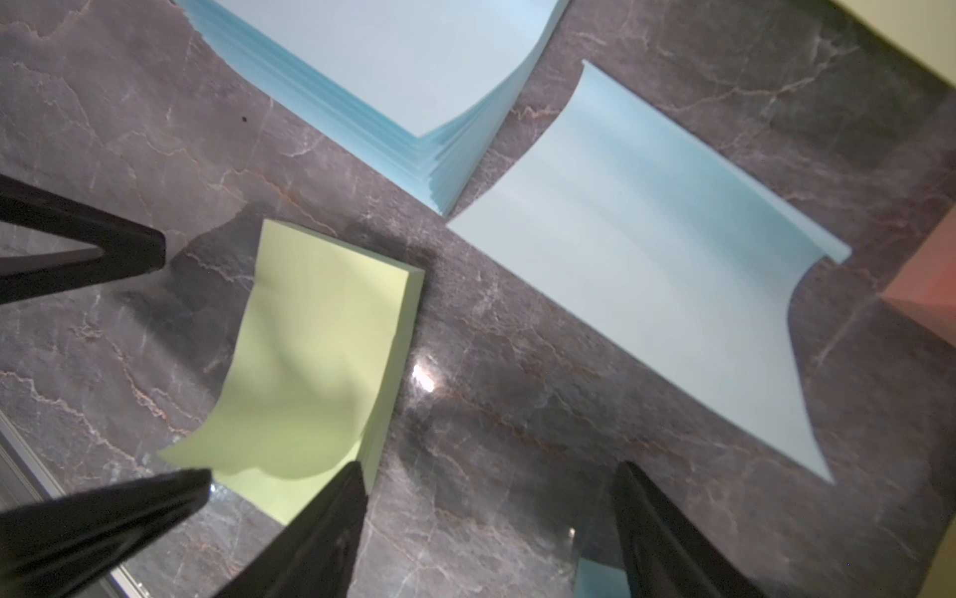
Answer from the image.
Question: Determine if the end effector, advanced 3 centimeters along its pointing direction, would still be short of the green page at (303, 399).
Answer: Nope.

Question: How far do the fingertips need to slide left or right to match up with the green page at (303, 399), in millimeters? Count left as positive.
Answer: 56

